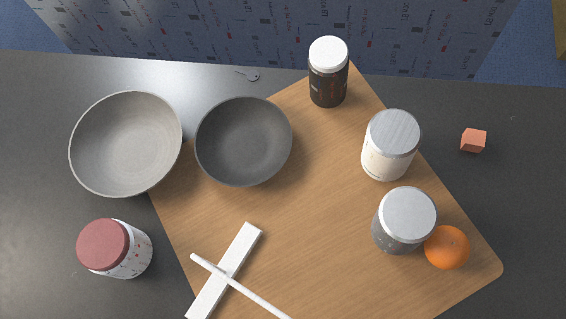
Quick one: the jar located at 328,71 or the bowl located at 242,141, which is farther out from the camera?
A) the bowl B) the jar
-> A
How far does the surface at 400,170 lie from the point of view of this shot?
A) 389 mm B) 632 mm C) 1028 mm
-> B
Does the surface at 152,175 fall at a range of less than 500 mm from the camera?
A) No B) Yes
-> A
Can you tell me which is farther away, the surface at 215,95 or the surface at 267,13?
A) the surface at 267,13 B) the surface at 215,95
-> A
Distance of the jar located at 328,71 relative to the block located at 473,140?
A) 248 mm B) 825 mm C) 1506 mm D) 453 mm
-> A
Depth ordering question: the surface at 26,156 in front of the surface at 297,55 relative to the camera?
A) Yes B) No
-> A
